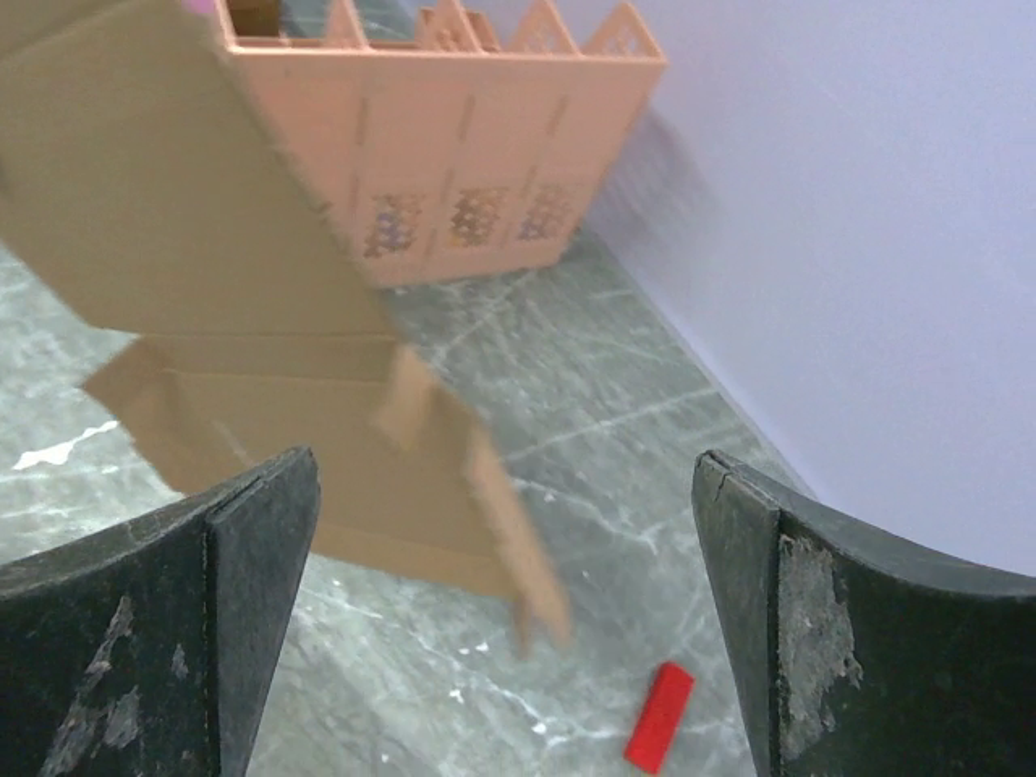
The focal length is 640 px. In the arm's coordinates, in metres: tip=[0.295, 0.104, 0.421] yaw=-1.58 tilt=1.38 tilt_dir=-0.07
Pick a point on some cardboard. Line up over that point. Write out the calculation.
Cardboard: at (152, 203)
Where the gripper would land: (367, 639)
Gap right in the image: about -0.124 m
Gap up in the image: about 0.122 m
Image right, in the arm's axes = (cos(yaw), sin(yaw)) = (cos(-1.58), sin(-1.58)) = (-0.009, -1.000)
Image up, in the arm's axes = (-sin(yaw), cos(yaw)) = (1.000, -0.009)
Move = gap right * image right + gap up * image up = -0.124 * (-0.009, -1.000) + 0.122 * (1.000, -0.009) = (0.123, 0.123) m
Goal = tip + move = (0.295, 0.104) + (0.123, 0.123) = (0.418, 0.227) m
Length of the move = sqrt(0.123^2 + 0.123^2) = 0.174 m
Lined up before the move (within 0.02 m)? 0.174 >= 0.02, so no
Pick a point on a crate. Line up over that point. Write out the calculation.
Crate: at (455, 149)
Where the gripper would land: (367, 639)
Gap right in the image: about 0.012 m
Gap up in the image: about 0.349 m
Image right, in the arm's axes = (cos(yaw), sin(yaw)) = (cos(-1.58), sin(-1.58)) = (-0.009, -1.000)
Image up, in the arm's axes = (-sin(yaw), cos(yaw)) = (1.000, -0.009)
Move = gap right * image right + gap up * image up = 0.012 * (-0.009, -1.000) + 0.349 * (1.000, -0.009) = (0.349, -0.015) m
Goal = tip + move = (0.295, 0.104) + (0.349, -0.015) = (0.644, 0.089) m
Length of the move = sqrt(0.349^2 + (-0.015)^2) = 0.349 m
Lined up before the move (within 0.02 m)? 0.349 >= 0.02, so no
